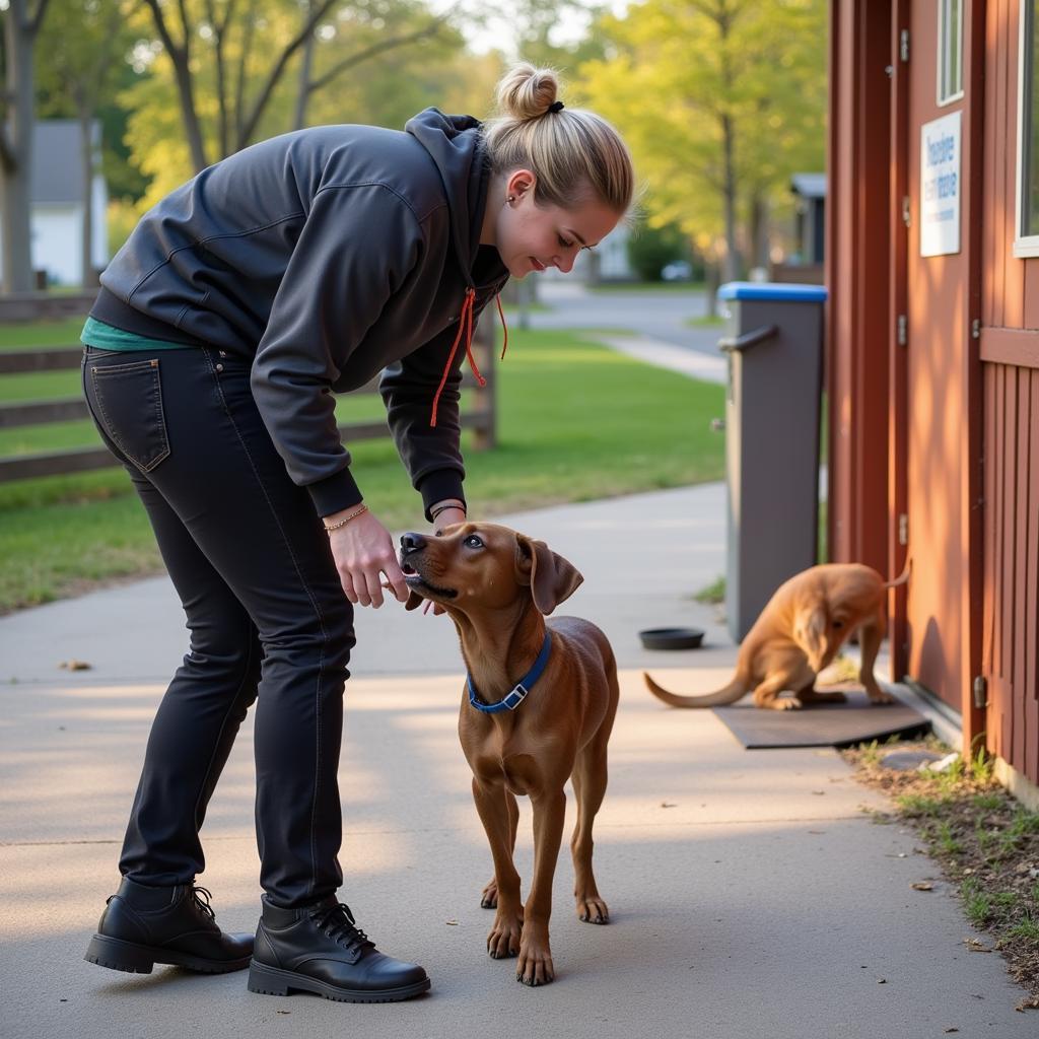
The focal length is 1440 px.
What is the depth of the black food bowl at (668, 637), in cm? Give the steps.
Edge pixels: (639, 638), (704, 638)
True size: about 30.0 cm
Apparent size = 704 - 639 = 65 px
Depth = focal length * true size / apparent size = 1440 * 30.0 / 65 = 664.6 cm
